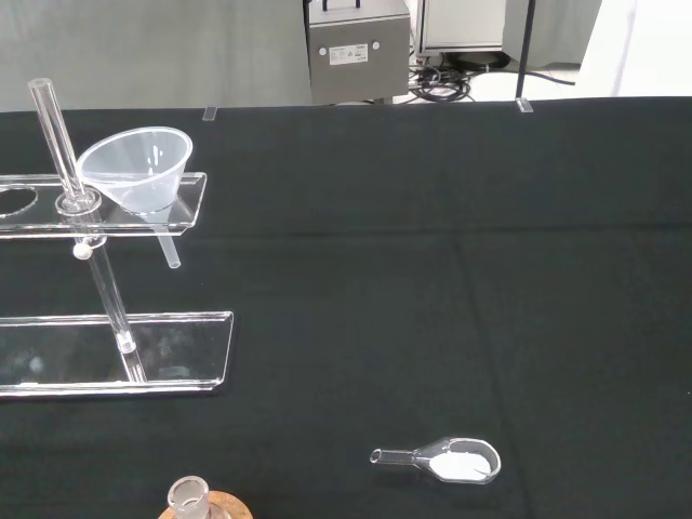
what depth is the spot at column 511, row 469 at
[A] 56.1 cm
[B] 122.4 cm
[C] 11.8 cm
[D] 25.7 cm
A
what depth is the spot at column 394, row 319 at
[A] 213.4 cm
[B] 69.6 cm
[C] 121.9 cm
B
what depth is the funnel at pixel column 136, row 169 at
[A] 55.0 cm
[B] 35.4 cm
A
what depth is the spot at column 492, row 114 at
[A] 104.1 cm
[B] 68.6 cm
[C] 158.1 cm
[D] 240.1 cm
A
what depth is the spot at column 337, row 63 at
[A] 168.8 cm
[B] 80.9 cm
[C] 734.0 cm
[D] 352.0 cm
A
